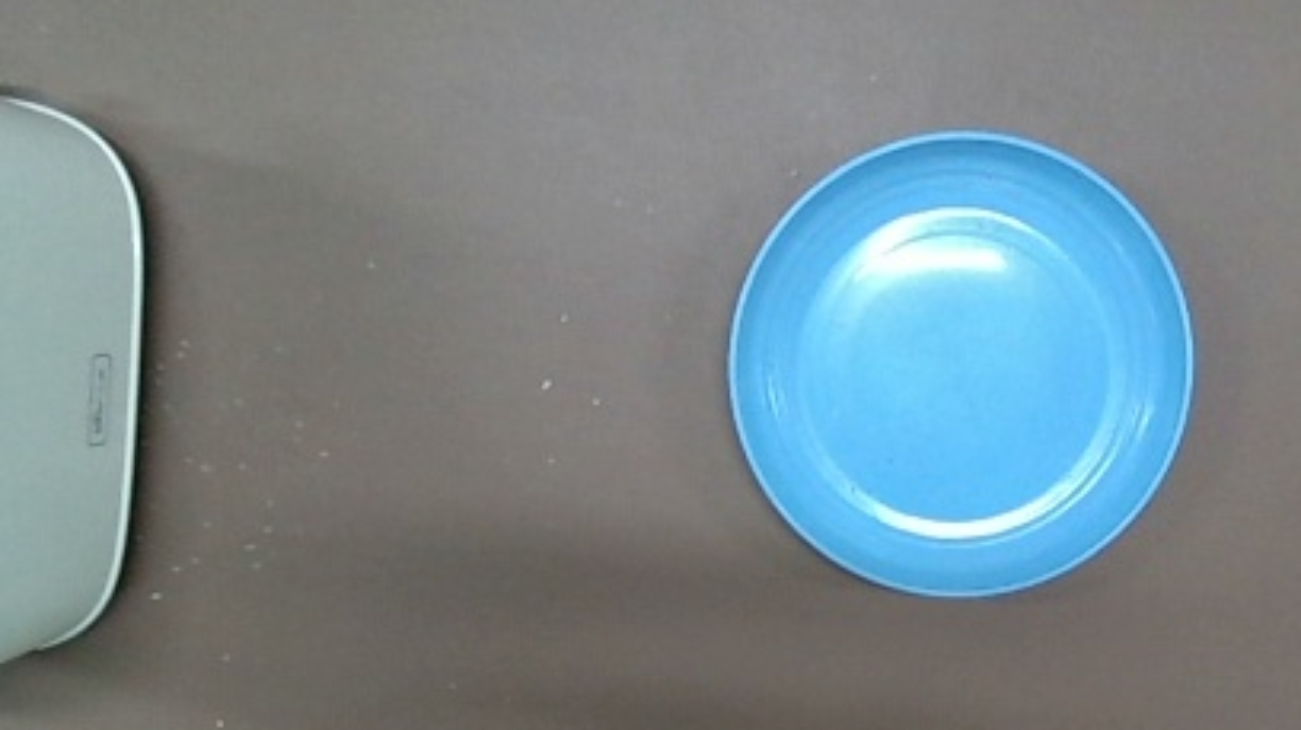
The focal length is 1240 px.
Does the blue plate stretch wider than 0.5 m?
No
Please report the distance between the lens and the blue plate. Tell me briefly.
Looks like 0.538 m.
